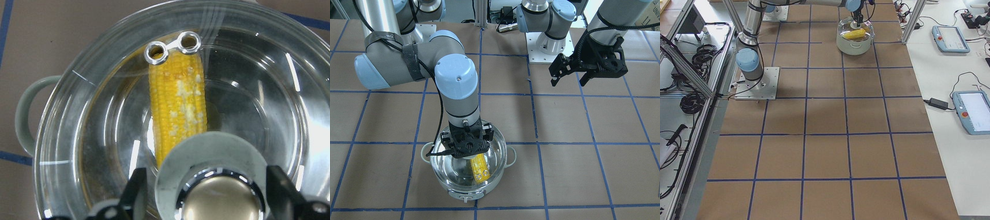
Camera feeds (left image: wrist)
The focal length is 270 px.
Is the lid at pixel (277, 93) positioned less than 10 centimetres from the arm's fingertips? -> nope
